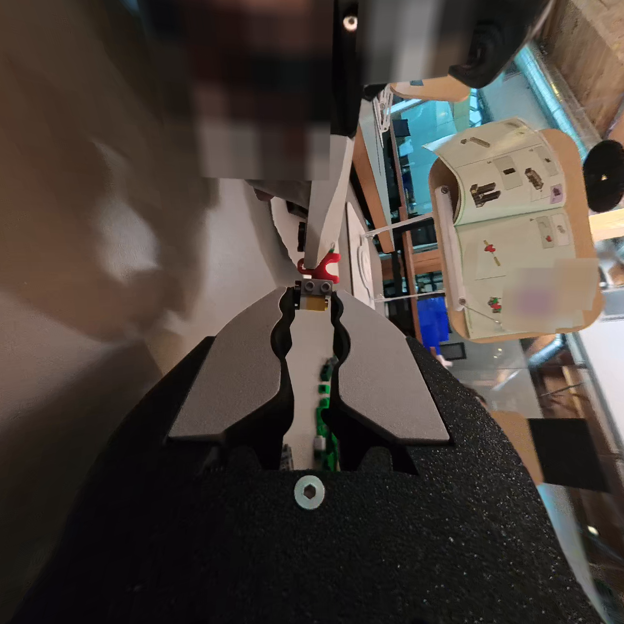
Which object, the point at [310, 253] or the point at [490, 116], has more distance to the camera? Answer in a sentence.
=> From the camera's viewpoint, the farther of the point at [310, 253] and the point at [490, 116] is the point at [490, 116].
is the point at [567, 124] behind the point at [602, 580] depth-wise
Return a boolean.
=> true
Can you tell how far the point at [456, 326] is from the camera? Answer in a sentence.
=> The point at [456, 326] has a depth from the camera of 1.5 ft.
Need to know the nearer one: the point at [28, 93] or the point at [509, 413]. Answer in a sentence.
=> The nearer to the camera, of the point at [28, 93] and the point at [509, 413], is the point at [28, 93].
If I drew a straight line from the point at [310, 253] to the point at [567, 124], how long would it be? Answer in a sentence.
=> Going straight from the point at [310, 253] to the point at [567, 124] covers 16.3 ft.
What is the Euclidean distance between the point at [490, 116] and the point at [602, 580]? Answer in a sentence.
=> The direct distance between the point at [490, 116] and the point at [602, 580] works out to 19.8 ft.
